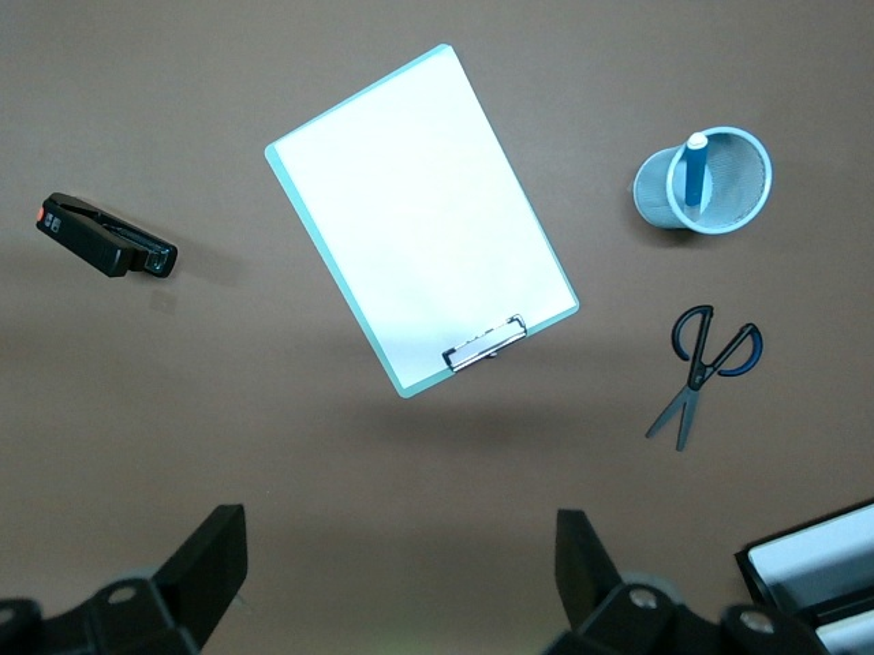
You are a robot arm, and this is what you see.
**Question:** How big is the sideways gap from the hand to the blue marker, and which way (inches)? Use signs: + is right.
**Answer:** 8.9

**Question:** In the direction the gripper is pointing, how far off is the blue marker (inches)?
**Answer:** 11.3

